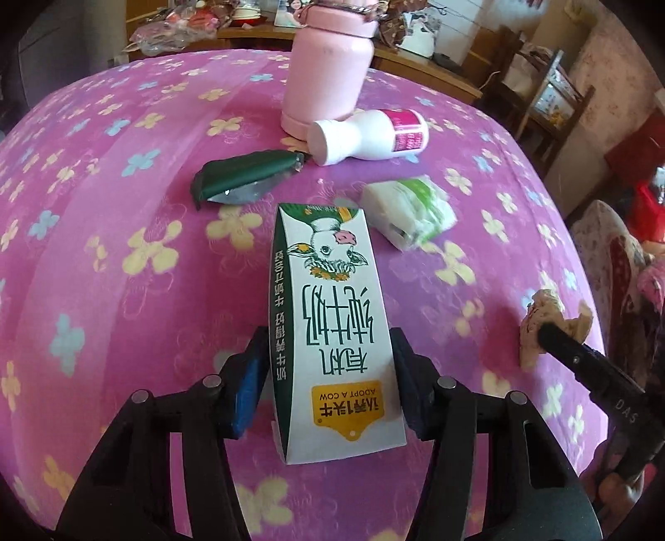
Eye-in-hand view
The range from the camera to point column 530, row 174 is 34.8 centimetres.
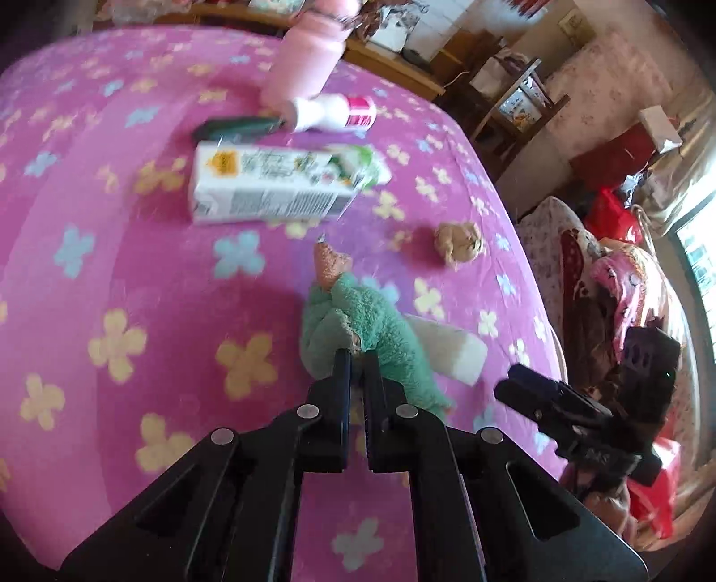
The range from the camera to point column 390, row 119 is 39.8 centimetres.
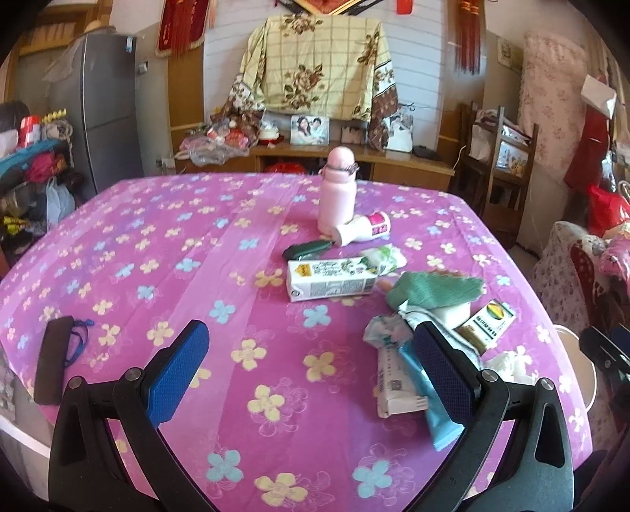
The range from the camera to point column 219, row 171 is 136.9 centimetres.
